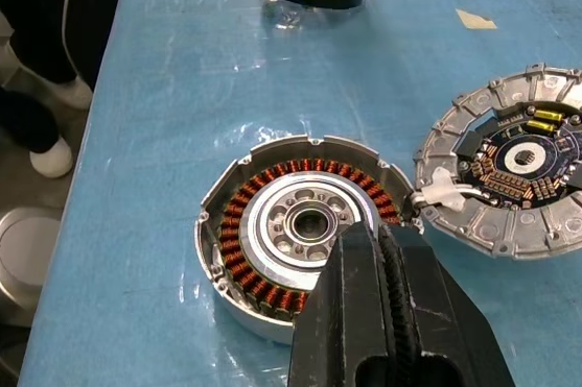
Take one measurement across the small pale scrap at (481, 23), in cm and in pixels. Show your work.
Real span ≈ 3.0 cm
Endpoints: (460, 17), (496, 28)
Span in the image = √((496 − 460)² + (28 − 17)²) = 38 px
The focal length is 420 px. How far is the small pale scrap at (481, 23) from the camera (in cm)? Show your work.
Depth = focal length × real span / span in the image = 420 × 3.0 / 38 = 33.2 cm
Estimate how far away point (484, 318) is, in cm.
6.9
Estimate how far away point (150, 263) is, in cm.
20.7
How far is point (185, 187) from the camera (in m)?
0.235
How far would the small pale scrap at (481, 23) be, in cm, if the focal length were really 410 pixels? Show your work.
Depth = focal length × real span / span in the image = 410 × 3.0 / 38 = 32.4 cm
